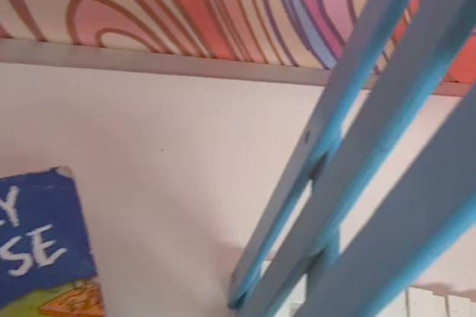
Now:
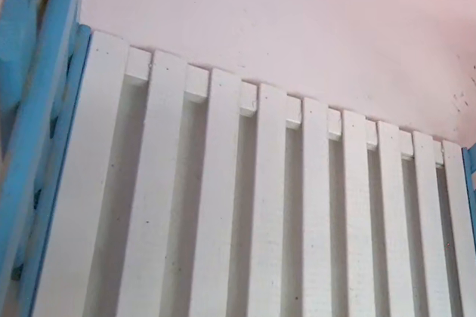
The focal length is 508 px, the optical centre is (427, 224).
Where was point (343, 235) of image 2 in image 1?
out of view
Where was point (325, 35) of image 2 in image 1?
hidden
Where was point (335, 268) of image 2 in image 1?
out of view
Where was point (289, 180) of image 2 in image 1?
out of view
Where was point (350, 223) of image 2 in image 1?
out of view
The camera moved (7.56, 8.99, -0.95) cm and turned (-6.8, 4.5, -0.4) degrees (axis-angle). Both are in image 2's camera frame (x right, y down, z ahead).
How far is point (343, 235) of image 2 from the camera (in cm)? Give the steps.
Match in image 1: out of view, so can't triangulate
Depth by eye ~ 35.3 cm
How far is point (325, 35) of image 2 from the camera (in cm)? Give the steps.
Match in image 1: hidden, so can't triangulate
Depth by eye ~ 42.8 cm
